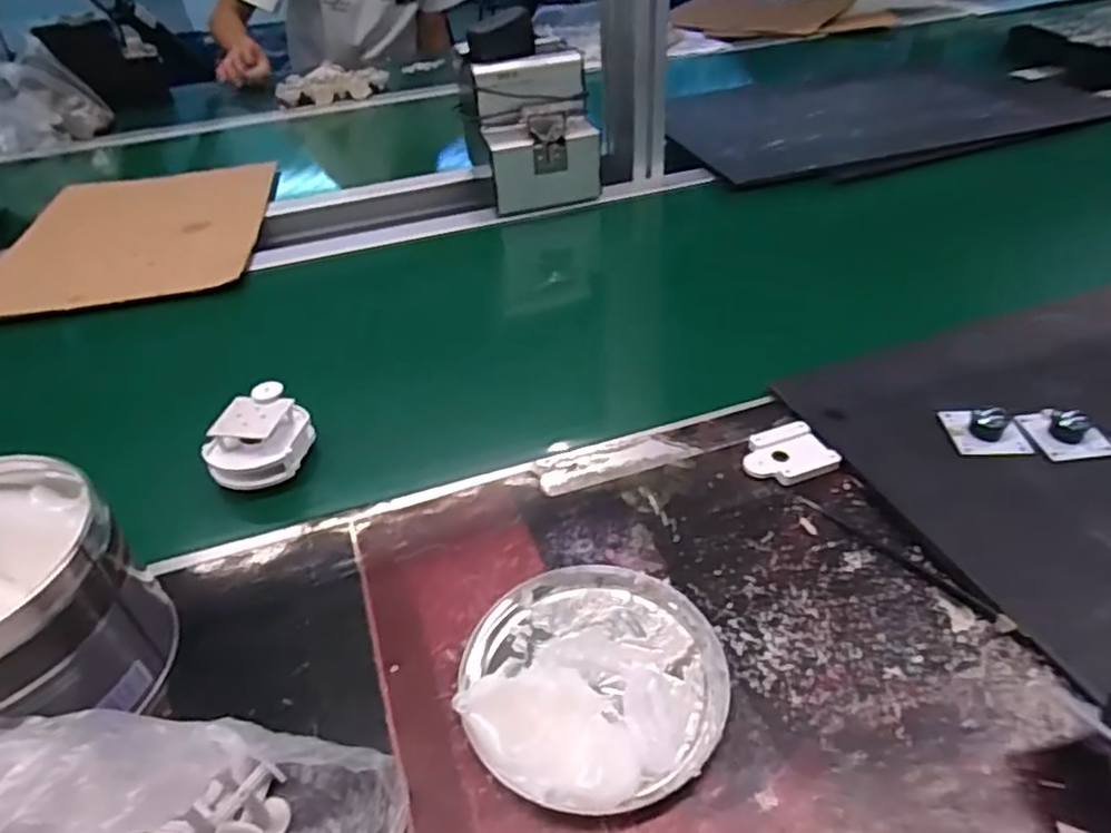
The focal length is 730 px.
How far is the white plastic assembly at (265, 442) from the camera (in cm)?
49.6
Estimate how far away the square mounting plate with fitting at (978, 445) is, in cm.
47.3
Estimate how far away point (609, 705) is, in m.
0.35
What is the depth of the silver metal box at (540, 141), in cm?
81.7
